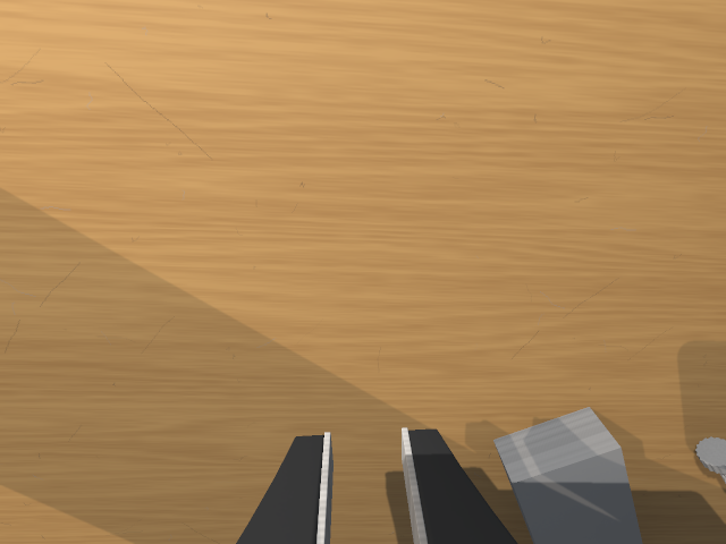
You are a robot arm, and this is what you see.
Prompt: Work out how far the bolt @ (712, 455) is from the camera's viewpoint. (Unit: millimeters) Digits only.
Response: 160

Prompt: Of the spot at (356, 347) and the spot at (602, 5), which one is farther from the camera?
Response: spot at (356, 347)

Prompt: The bolt @ (712, 455) and the spot at (126, 213): distance? (Unit: millimeters) Digits only.
Response: 217

Prompt: depth of the block @ (571, 482)
(Unit: millimeters) Digits only.
Response: 144

Prompt: Which of the two, the spot at (542, 401) or the spot at (186, 11), is further from the camera?
Response: spot at (542, 401)

Prompt: Say which is more distant from the camera: the spot at (138, 2) or the spot at (639, 443).
Response: spot at (639, 443)

Prompt: Can you tell how far the spot at (126, 213) is from the camera? (Unit: millimeters) Digits only.
Response: 120

Prompt: Give me the direct distance from the block @ (571, 482) to the spot at (356, 347). (Unit: millimeters) Digits only.
Response: 85

